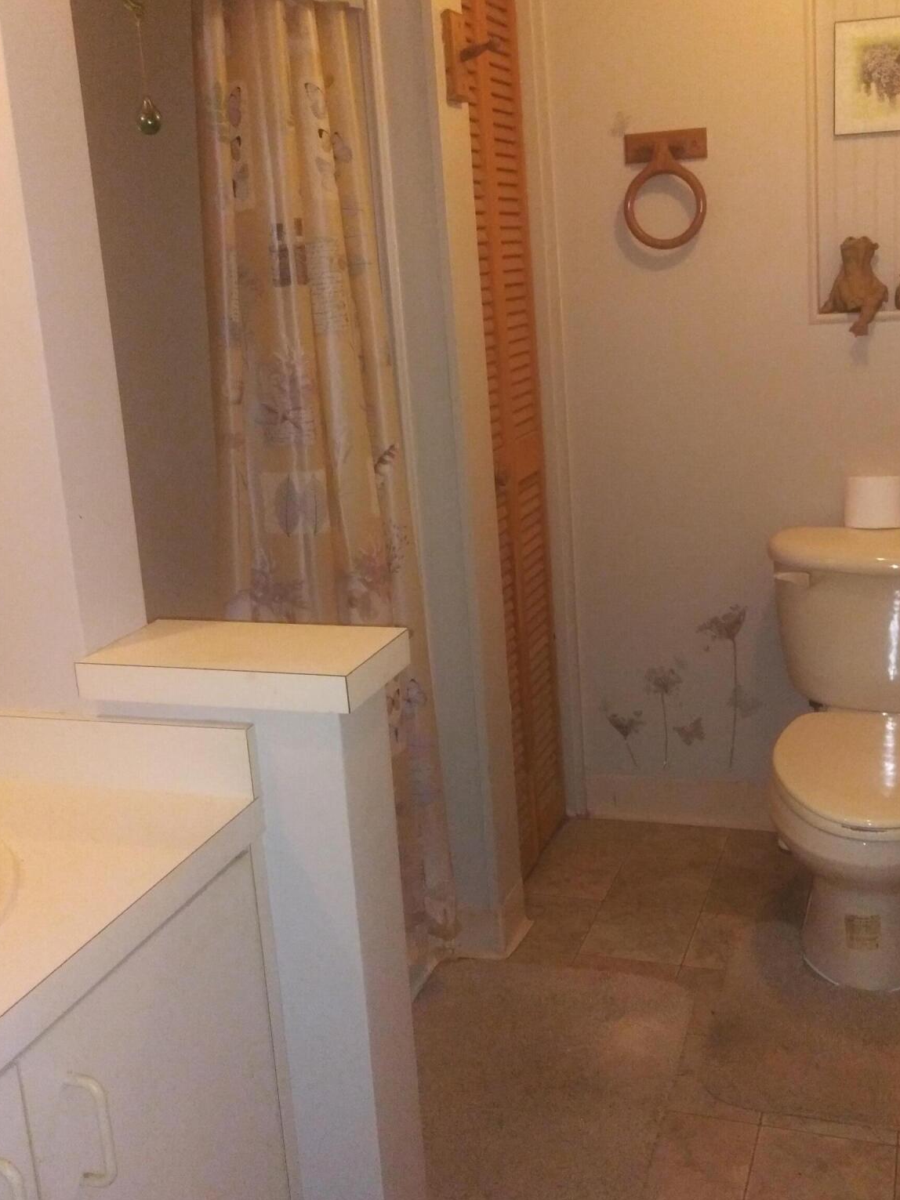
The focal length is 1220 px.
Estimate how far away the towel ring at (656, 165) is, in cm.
256.1
